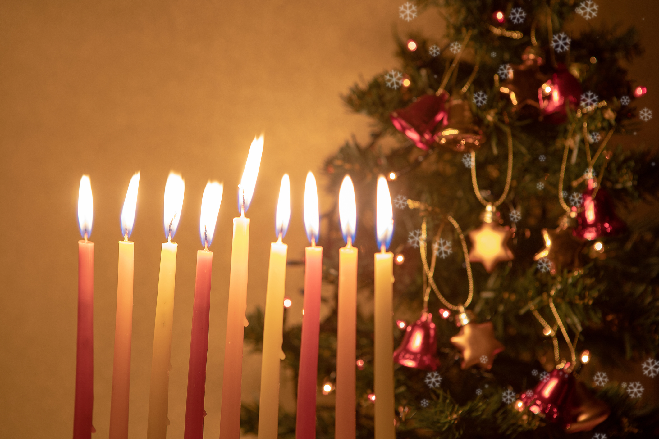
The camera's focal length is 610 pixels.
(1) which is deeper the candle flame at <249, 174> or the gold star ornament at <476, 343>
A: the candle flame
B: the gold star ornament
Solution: B: the gold star ornament
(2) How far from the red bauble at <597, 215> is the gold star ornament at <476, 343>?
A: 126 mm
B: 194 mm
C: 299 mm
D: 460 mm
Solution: A: 126 mm
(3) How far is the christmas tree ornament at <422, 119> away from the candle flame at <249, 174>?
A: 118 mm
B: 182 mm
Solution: B: 182 mm
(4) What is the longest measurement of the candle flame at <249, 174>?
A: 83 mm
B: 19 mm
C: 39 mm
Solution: C: 39 mm
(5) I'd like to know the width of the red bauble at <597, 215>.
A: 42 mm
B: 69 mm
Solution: A: 42 mm
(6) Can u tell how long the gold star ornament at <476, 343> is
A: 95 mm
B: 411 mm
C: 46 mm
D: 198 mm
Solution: C: 46 mm
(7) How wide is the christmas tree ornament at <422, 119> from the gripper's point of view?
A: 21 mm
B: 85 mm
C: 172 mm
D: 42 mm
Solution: D: 42 mm
